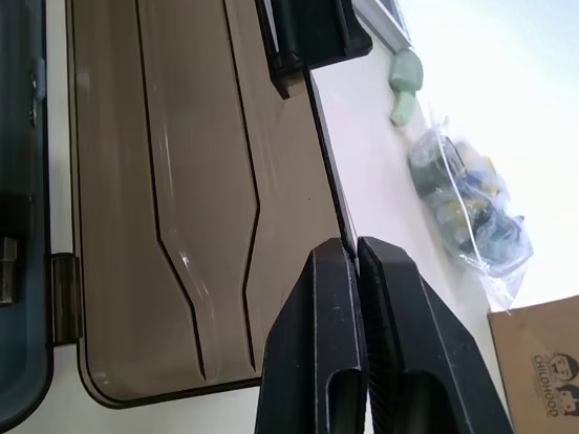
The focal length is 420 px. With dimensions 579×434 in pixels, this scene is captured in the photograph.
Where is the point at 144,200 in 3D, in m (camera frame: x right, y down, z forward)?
(-0.048, -0.005, 0.137)

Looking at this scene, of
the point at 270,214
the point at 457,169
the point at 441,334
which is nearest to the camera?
the point at 441,334

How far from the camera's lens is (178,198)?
13.2cm

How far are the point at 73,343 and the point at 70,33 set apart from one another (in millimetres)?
120

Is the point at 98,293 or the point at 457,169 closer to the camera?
the point at 98,293

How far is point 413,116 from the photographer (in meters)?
0.560

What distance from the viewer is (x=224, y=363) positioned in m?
0.121

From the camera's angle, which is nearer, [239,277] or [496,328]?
[239,277]

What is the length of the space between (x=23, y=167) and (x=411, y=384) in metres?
0.138

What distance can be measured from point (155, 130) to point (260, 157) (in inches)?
1.62

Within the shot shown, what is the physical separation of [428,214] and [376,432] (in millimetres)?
437

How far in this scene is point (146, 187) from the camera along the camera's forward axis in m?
0.138

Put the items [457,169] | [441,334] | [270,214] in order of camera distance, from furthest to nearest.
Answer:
[457,169] → [270,214] → [441,334]

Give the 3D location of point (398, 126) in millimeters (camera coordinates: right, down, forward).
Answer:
(132, -110, 507)

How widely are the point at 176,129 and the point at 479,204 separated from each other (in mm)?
413

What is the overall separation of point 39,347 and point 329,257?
0.097 metres

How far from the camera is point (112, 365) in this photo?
0.129 m

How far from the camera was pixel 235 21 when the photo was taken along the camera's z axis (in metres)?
0.133

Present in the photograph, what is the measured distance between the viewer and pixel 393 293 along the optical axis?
7.1cm

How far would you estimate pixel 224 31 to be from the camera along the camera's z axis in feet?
0.441

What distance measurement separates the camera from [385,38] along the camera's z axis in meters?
0.541

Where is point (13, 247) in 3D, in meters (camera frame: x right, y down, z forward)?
(-0.085, 0.010, 0.126)

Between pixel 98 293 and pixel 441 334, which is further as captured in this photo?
pixel 98 293
